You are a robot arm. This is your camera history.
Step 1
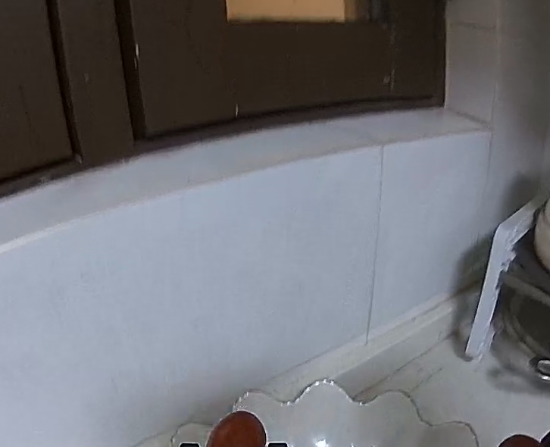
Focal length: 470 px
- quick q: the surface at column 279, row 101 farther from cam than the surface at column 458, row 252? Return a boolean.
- false
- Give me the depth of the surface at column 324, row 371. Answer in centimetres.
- Its depth is about 40.7 cm.
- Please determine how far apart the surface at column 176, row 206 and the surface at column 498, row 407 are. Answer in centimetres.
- Close to 37.6 cm.
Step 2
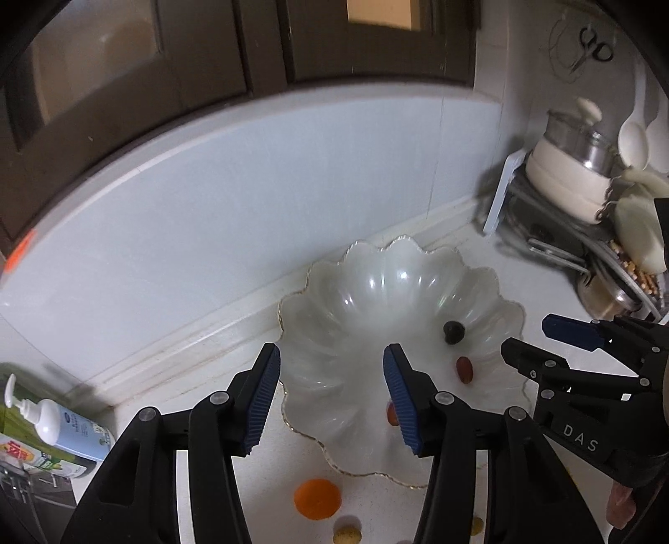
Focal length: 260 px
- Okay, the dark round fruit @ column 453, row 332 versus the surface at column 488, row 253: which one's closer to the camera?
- The dark round fruit @ column 453, row 332 is closer to the camera.
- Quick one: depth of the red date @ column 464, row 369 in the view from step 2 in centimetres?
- That's 25.3 cm.
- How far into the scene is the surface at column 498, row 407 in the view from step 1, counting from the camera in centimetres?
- It's roughly 41.7 cm from the lens.
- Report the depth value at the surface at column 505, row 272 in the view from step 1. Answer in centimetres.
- Its depth is about 42.1 cm.
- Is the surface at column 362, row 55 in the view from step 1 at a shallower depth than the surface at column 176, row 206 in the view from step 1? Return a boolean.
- false
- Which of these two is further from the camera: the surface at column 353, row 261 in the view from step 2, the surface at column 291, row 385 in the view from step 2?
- That would be the surface at column 353, row 261 in the view from step 2.
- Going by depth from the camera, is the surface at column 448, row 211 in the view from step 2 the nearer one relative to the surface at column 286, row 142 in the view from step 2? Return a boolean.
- false
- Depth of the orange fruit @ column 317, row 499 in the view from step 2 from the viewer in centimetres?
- About 17.1 cm from the camera.
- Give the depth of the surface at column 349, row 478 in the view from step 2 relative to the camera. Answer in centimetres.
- I'd say 20.9 cm.
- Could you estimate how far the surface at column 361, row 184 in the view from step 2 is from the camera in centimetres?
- Roughly 27.5 cm from the viewpoint.
